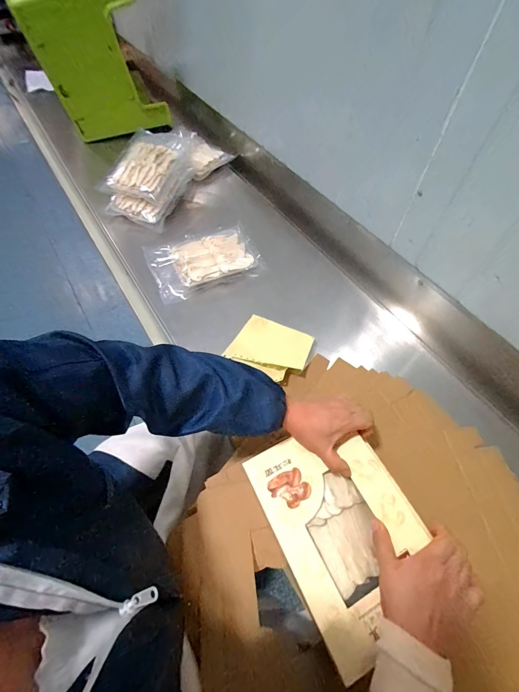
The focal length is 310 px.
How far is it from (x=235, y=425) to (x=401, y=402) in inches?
12.90

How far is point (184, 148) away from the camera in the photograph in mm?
844

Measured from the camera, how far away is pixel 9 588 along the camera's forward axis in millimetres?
179

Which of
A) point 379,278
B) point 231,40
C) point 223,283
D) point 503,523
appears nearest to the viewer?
point 503,523

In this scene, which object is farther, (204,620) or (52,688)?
(204,620)

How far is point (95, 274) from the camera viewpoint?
3.750 feet

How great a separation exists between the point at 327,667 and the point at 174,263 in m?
0.71

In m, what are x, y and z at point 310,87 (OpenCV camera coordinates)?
(0.212, -1.069, 1.284)

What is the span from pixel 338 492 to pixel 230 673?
240 mm

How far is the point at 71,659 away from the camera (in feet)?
0.69

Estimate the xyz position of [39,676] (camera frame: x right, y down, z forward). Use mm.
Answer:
(-136, 205, 191)

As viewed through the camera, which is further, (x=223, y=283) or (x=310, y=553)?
(x=223, y=283)

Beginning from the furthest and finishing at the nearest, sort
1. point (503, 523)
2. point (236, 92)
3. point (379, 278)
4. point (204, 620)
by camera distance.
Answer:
point (236, 92)
point (379, 278)
point (503, 523)
point (204, 620)

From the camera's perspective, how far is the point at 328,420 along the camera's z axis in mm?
421

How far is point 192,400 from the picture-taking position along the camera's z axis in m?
0.38

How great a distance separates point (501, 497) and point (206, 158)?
105.8 cm

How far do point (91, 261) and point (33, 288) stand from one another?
0.718 feet

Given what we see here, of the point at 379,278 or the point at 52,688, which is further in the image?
the point at 379,278

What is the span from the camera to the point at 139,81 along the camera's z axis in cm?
137.3

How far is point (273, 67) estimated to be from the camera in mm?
1125

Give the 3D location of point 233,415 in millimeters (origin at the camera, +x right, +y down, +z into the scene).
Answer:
(-33, 90, 399)

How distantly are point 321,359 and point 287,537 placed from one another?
318mm

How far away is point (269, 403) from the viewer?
40.4cm
